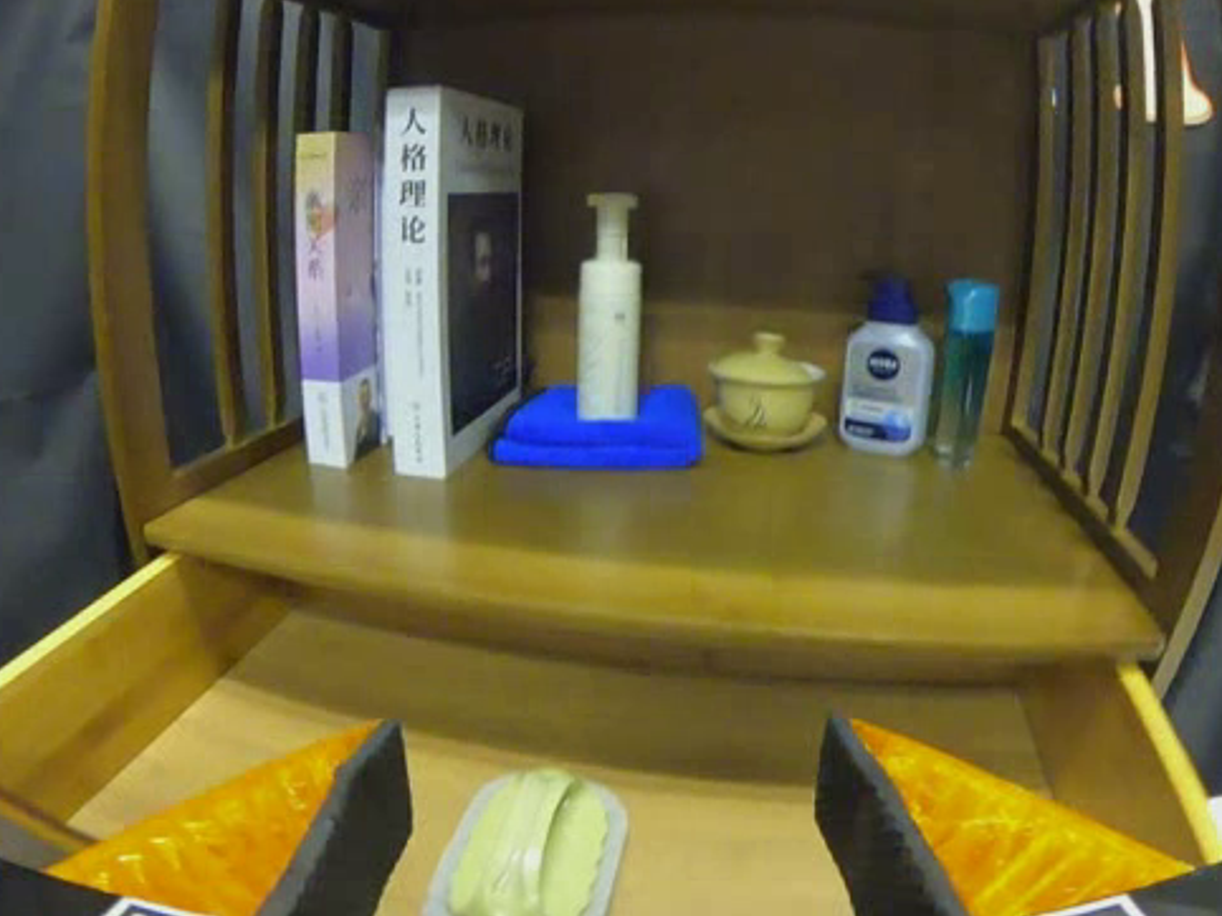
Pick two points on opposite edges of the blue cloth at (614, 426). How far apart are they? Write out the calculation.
Actual span: about 12.3 cm
Edges: (507, 426), (699, 426)
Span in the image = 699 - 507 = 192 px
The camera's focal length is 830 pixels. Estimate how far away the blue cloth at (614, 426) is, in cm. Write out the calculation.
Depth = focal length * actual span / span in the image = 830 * 12.3 / 192 = 53.2 cm
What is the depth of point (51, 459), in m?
0.808
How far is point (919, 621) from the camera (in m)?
0.328
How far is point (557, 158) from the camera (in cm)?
64.1
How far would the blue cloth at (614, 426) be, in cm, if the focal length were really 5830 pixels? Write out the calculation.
Depth = focal length * actual span / span in the image = 5830 * 12.3 / 192 = 373.5 cm
